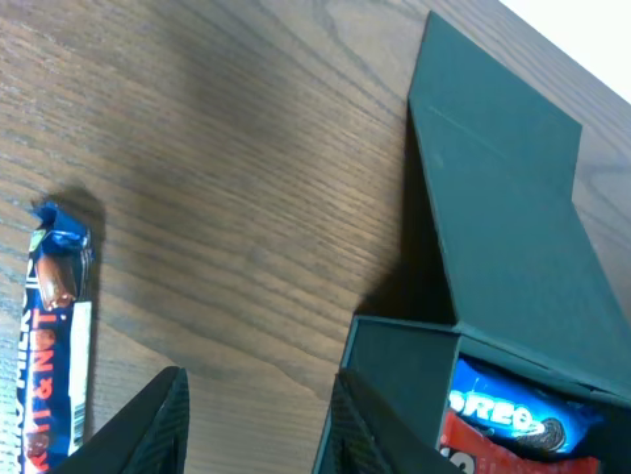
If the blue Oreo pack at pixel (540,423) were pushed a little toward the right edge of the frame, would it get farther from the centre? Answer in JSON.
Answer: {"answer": "yes"}
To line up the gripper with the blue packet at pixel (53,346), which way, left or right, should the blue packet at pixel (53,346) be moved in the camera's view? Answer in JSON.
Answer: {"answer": "right"}
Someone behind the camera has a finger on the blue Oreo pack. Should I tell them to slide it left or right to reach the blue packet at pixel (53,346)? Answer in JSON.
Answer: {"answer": "left"}
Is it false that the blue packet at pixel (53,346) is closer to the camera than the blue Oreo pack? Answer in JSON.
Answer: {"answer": "no"}
